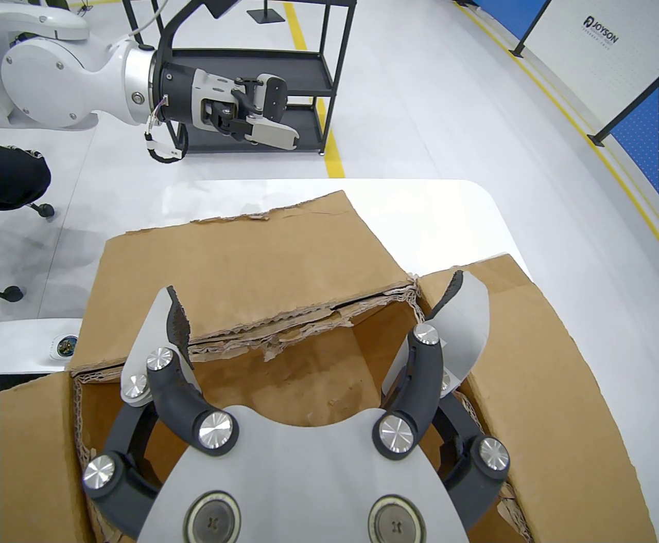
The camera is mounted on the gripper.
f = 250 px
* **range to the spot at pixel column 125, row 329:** 6 in
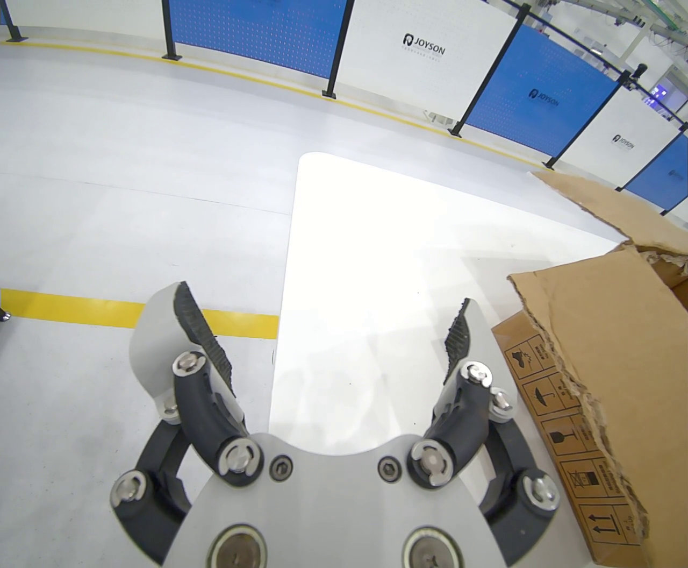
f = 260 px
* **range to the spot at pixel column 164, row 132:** 56 in
